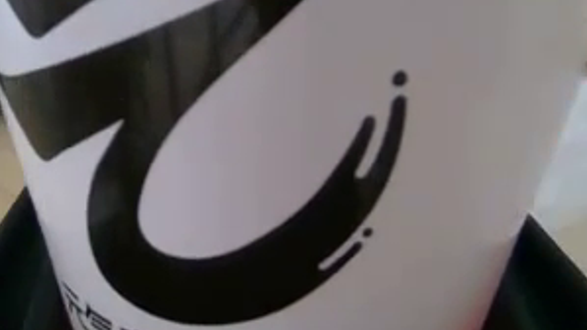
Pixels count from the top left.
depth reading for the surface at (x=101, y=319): 0.078 meters
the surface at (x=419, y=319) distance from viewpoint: 0.077 meters
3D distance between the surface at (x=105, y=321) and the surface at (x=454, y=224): 0.043 meters
